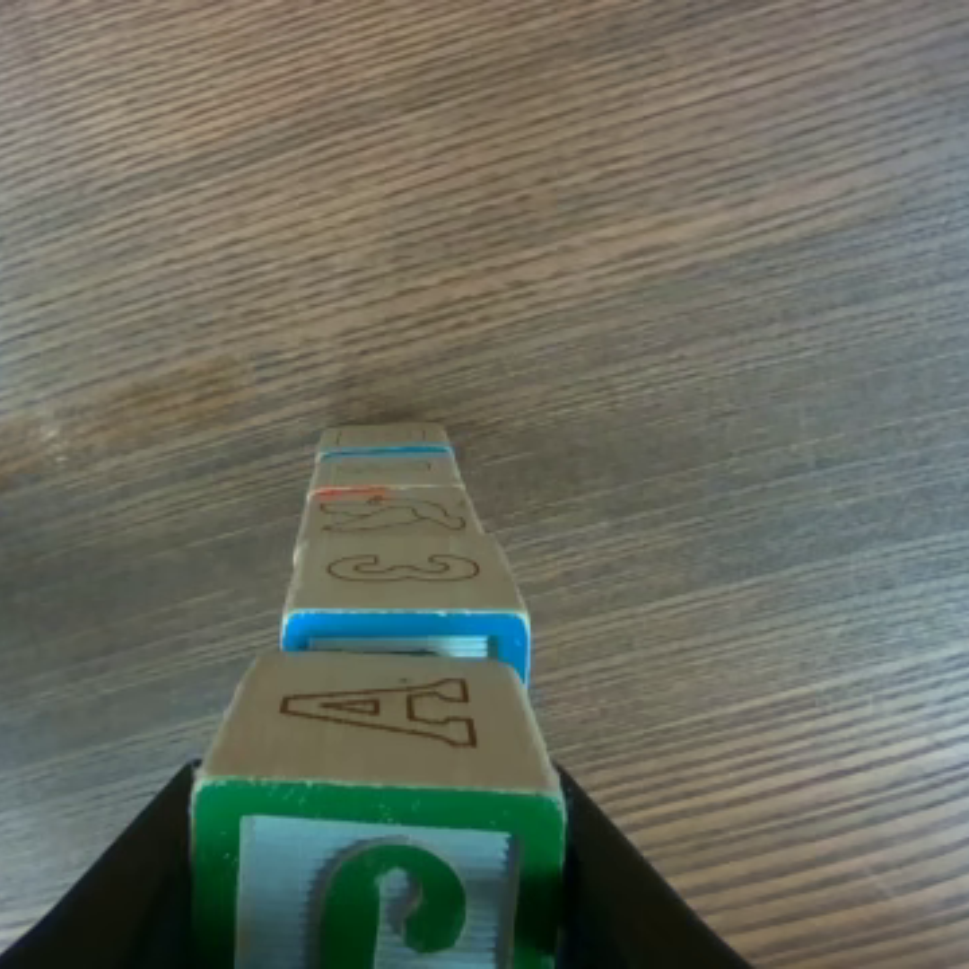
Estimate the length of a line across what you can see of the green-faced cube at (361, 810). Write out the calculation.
Physical size ≈ 3.1 cm
Opposite edges: (192, 810), (563, 810)
Size in the image = 563 - 192 = 371 px
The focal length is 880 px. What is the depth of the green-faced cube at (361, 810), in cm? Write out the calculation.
Distance from the camera = focal length · physical size / size in the image = 880 · 3.1 / 371 = 7.4 cm
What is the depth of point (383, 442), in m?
0.197
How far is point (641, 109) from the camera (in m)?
0.201
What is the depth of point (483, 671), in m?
0.091
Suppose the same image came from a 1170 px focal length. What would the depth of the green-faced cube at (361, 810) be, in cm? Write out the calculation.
Distance from the camera = focal length · physical size / size in the image = 1170 · 3.1 / 371 = 9.8 cm
